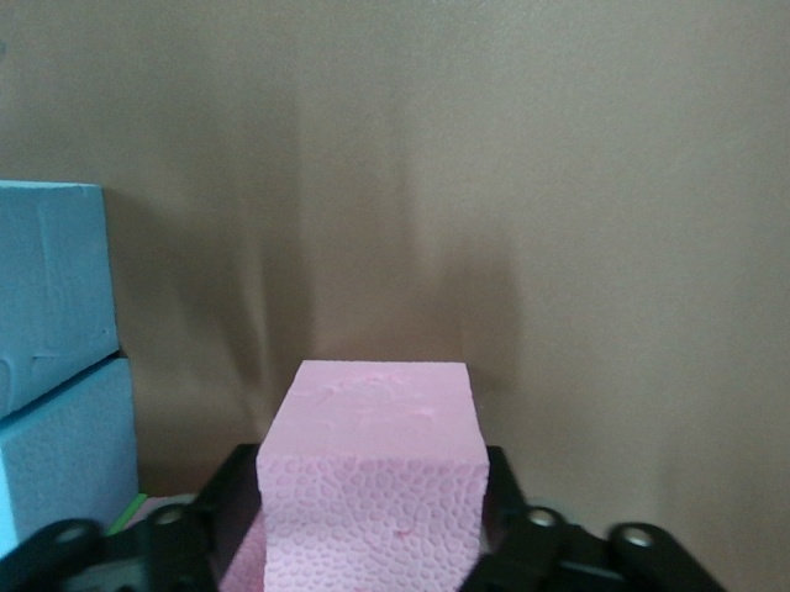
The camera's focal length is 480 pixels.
> Which way sideways should the blue block @ (58, 332) move so that it sits halfway across the photo horizontally?
Right.
> Robot gripper question: is the pink block @ (374, 461) more than 3 in from the fingertips in a straight line?
Nope.
> Toward the pink block @ (374, 461), does the blue block @ (58, 332) need to move up or down in the image?
Down.
